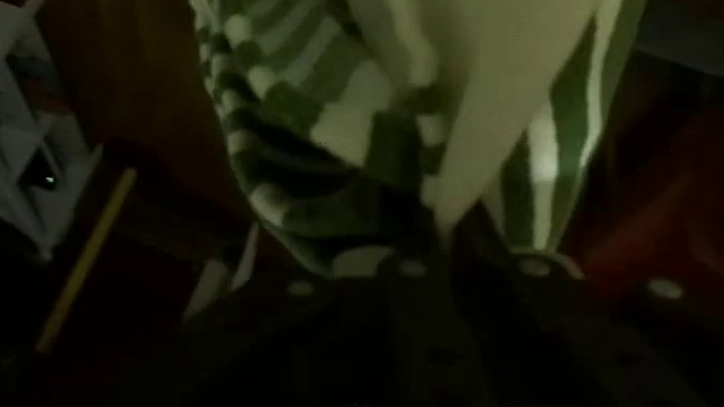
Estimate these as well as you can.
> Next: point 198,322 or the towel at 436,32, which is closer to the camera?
The nearer one is point 198,322.
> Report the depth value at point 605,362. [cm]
Roughly 10.1 centimeters from the viewpoint.
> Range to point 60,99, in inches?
Roughly 113.1 inches.
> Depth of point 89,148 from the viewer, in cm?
That's 329.8 centimeters.
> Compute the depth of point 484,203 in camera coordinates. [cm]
The depth is 15.9 centimeters.
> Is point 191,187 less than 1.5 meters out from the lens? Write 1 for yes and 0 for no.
0
